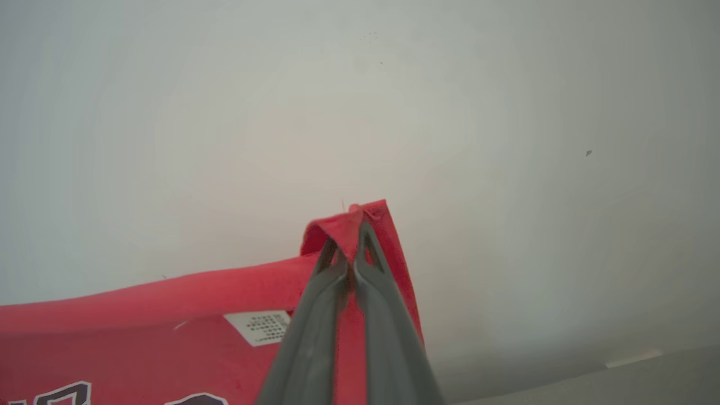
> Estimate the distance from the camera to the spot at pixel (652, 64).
8.9in
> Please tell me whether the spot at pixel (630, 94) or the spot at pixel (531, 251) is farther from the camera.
the spot at pixel (531, 251)
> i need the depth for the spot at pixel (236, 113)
11.3in
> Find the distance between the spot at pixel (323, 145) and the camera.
11.5in
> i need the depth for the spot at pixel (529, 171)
10.9in
